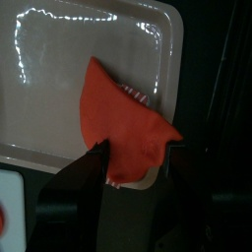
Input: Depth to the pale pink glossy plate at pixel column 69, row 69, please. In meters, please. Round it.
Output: around 0.15 meters
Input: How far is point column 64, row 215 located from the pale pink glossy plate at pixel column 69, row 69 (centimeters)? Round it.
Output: around 12 centimeters
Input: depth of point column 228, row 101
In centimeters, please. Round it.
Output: around 16 centimeters
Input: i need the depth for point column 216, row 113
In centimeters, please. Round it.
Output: around 16 centimeters
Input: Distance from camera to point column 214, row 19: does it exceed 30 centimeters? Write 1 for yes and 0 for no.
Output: 0
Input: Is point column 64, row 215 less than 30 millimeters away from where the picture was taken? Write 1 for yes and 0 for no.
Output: 0
